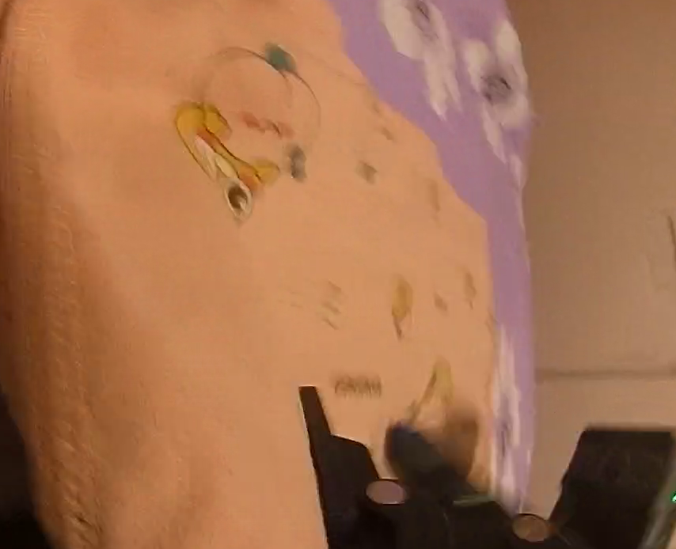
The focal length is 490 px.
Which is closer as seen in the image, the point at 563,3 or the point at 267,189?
the point at 267,189

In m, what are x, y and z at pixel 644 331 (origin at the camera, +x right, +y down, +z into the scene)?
(0.774, 0.135, 1.034)

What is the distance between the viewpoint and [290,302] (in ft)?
0.44

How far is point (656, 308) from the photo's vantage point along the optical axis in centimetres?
103.1

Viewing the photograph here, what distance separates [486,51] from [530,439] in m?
0.58

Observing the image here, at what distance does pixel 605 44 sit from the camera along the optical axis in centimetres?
120.6

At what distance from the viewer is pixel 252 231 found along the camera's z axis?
0.406ft

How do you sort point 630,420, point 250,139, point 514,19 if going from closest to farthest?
point 250,139, point 630,420, point 514,19

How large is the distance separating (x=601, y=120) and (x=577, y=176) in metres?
0.19

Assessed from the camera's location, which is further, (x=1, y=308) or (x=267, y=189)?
(x=267, y=189)

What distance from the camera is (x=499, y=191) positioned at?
65.8cm

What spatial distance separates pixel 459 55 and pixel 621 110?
91.5cm

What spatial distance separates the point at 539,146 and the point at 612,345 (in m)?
0.57

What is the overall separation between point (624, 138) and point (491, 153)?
79.1cm

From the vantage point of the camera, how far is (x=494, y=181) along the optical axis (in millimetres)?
627

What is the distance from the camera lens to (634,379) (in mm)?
1021

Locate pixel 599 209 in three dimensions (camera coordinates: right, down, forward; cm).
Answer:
(70.2, -16.8, 115.3)

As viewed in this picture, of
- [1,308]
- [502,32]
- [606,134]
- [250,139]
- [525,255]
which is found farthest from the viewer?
[606,134]

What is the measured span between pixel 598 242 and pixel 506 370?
782mm

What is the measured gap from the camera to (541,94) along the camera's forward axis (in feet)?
4.22

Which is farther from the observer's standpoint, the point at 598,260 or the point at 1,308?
the point at 598,260

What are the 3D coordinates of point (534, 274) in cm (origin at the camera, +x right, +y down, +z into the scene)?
(51.8, 0.0, 120.4)

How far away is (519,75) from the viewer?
0.72 metres
